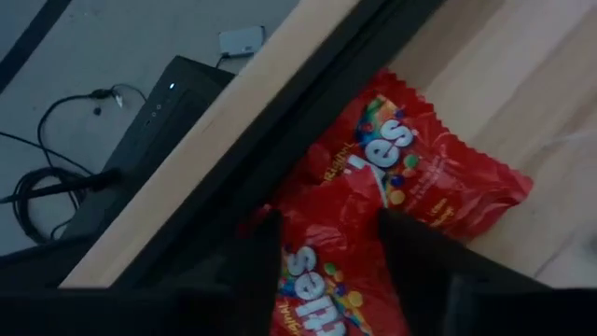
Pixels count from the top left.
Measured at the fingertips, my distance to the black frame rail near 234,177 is 0.04 metres.
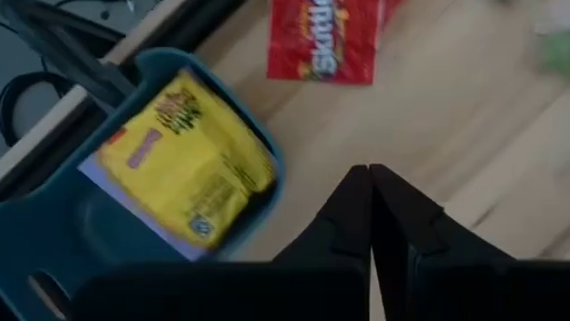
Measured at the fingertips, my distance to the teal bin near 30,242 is 0.21 metres.
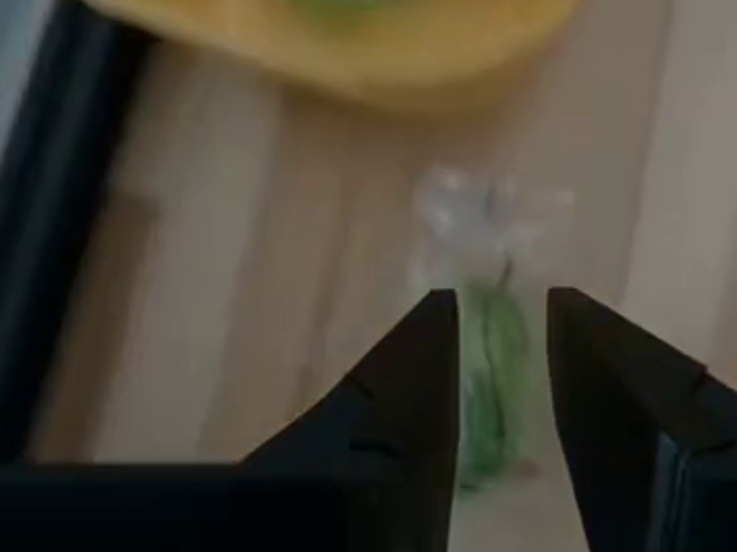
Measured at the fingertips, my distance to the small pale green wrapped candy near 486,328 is 0.04 metres.
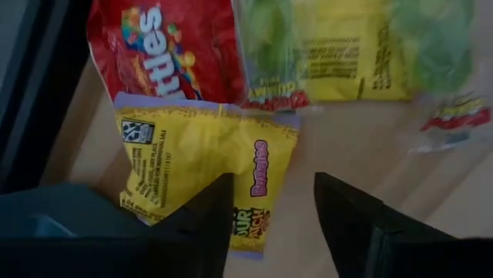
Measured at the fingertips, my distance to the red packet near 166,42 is 0.08 metres.
